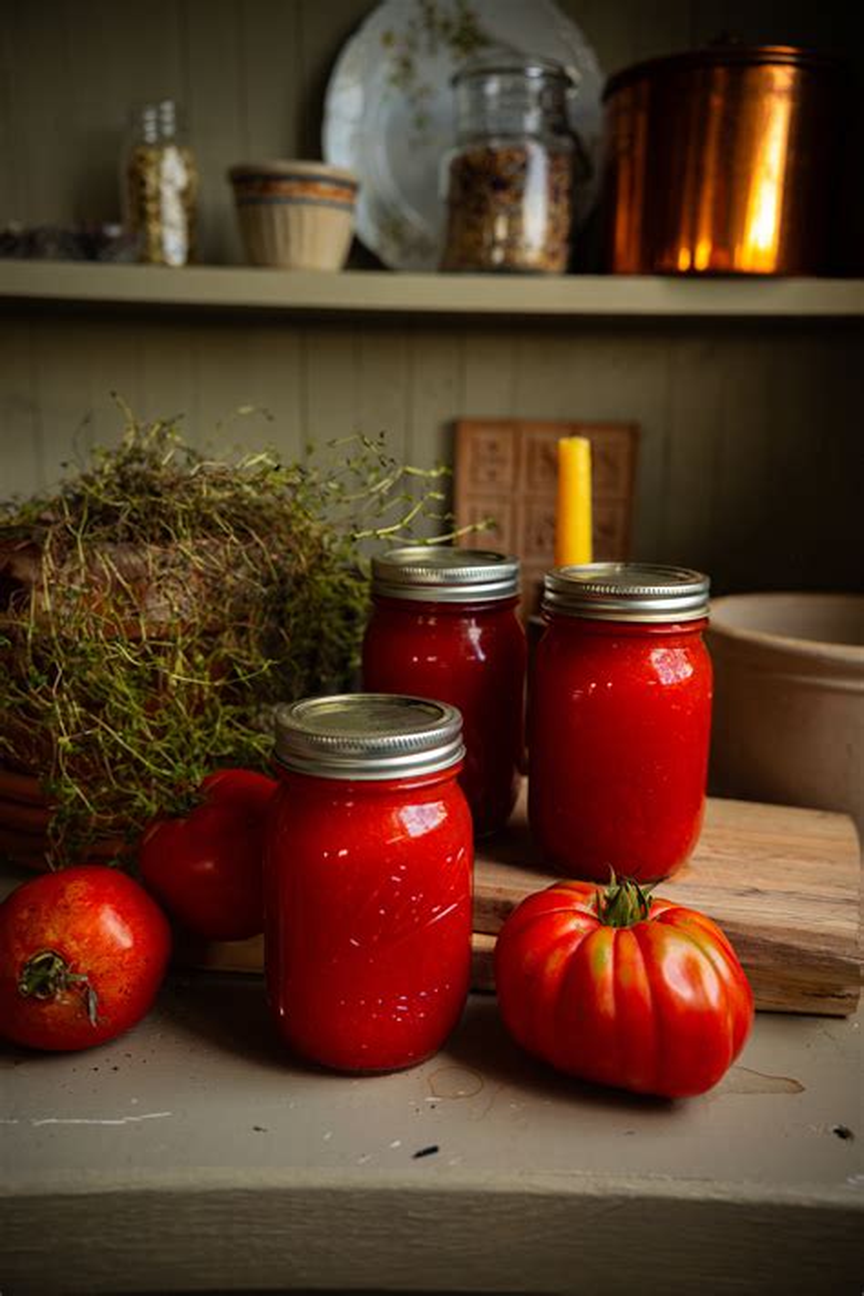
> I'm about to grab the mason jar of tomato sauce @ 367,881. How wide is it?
8.0 cm
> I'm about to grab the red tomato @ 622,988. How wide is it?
10.3 cm
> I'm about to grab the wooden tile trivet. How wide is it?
12.5 cm
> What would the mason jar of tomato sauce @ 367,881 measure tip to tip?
14.7 cm
